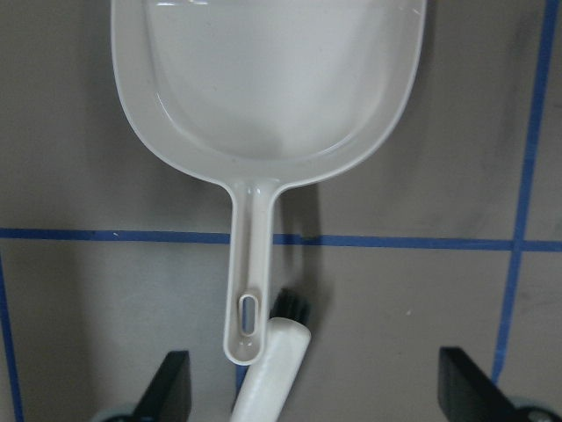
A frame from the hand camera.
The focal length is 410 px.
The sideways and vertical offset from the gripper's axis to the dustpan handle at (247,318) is 4.1 cm to the left and 4.0 cm down.
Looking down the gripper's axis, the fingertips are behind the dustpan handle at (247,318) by 15.0 cm.
